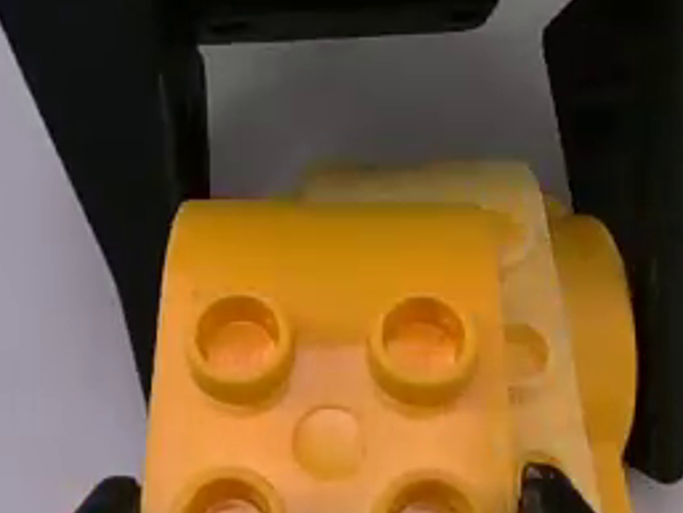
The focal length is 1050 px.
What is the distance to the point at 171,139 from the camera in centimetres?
12.3

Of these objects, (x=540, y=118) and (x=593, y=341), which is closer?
(x=593, y=341)

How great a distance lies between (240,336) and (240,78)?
4.62 inches

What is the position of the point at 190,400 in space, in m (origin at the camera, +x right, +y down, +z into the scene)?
(-0.013, 0.012, 0.092)

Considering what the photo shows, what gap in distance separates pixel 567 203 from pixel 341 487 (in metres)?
0.109

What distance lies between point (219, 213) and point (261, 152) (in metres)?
0.092

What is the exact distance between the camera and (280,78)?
0.204 metres

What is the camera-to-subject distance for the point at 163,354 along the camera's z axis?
0.310 ft

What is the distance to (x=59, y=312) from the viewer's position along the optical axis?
176mm

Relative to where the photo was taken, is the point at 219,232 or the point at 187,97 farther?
the point at 187,97

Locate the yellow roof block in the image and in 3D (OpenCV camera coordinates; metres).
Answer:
[333, 378], at (-0.001, 0.011, 0.094)

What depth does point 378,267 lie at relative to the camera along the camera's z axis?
0.099 meters

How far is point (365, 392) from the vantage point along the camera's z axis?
3.67 inches

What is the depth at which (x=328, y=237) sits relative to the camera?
101 mm

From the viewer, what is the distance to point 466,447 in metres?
0.091

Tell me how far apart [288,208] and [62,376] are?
80 mm

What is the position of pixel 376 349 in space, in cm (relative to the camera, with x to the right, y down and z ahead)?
(0.3, 0.8, 9.2)

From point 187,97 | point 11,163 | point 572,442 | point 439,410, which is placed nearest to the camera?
point 439,410
